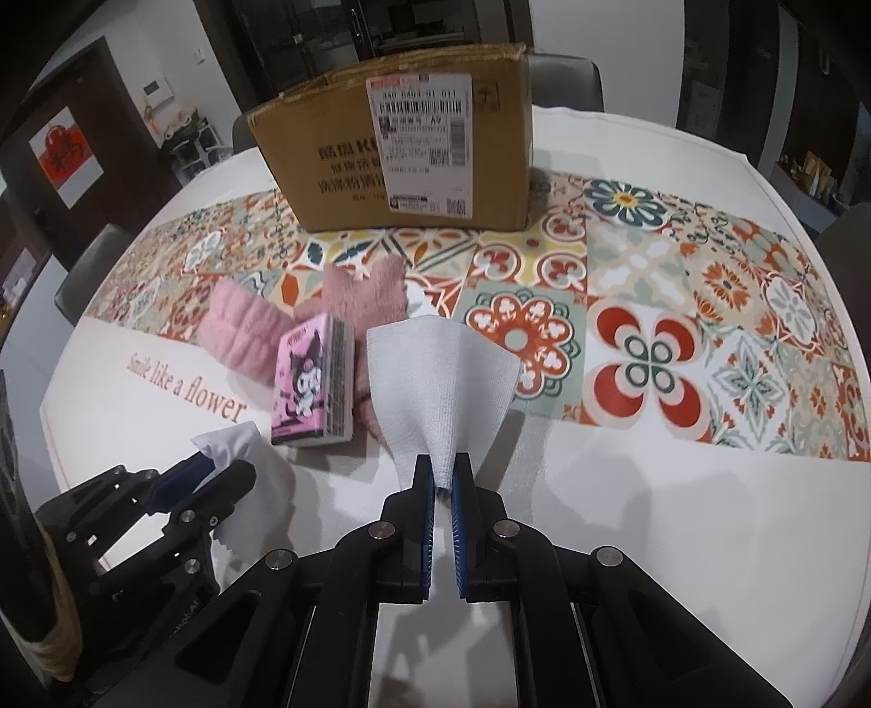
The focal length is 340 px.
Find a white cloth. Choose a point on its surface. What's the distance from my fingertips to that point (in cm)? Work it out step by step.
Where the fingertips would meet: at (443, 468), depth ≈ 12.9 cm
White cloth: at (442, 384), depth ≈ 12.1 cm
Forward = object depth − fingertip depth = 12.1 − 12.9 = -0.8 cm
Right of the fingertips ≈ 0.0 cm
Down from the fingertips ≈ -3.3 cm
Straight-line distance = √(forward² + right² + down²) = √((-0.8)² + 0.0² + (-3.3)²) = 3.4 cm
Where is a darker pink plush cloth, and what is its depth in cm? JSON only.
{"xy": [240, 330], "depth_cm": 18.6}
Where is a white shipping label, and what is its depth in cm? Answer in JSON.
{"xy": [422, 114], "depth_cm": 17.9}
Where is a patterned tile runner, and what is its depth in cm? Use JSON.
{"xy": [663, 311], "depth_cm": 20.1}
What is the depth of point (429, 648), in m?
0.130
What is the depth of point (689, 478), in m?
0.146
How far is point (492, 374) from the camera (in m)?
0.146
